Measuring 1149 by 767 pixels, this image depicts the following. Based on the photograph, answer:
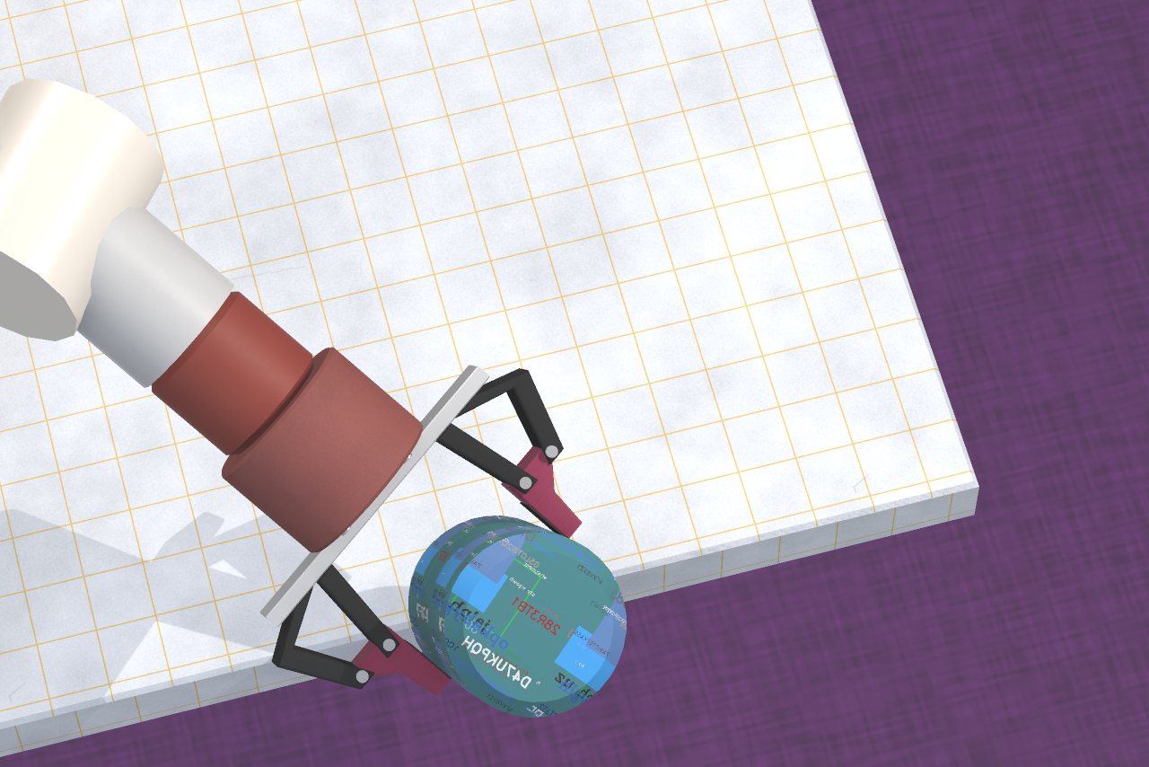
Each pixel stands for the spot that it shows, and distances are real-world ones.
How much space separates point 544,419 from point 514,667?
0.099 metres

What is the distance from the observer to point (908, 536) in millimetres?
2460

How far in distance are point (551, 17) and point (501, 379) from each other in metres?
0.273

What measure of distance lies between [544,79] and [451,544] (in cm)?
28.0

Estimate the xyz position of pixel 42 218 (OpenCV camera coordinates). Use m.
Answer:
(-0.187, -0.058, 1.518)

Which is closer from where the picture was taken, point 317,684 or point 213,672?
point 213,672

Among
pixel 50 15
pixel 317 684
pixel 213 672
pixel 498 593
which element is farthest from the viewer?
pixel 317 684

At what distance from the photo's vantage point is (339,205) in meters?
1.770

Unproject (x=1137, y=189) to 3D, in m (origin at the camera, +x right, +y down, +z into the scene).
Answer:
(0.335, -0.116, 2.563)

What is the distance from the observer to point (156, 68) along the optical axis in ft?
5.906

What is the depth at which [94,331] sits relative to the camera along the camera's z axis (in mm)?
1546

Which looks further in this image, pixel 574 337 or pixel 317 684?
pixel 317 684

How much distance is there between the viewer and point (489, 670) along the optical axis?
152.9cm

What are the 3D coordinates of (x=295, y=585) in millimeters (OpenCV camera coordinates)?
(-101, 73, 1564)

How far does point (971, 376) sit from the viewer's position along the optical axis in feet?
8.225

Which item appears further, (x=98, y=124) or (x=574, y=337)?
(x=574, y=337)

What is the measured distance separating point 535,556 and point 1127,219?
1090 mm

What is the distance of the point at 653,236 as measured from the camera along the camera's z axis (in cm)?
176.2

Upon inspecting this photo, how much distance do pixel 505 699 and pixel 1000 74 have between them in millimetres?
1144

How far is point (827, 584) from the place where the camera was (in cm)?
244.7

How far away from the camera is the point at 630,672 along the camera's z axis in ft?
7.951

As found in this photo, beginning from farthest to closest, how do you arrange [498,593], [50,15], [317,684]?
[317,684]
[50,15]
[498,593]

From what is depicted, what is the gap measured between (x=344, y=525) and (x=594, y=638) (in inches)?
3.91
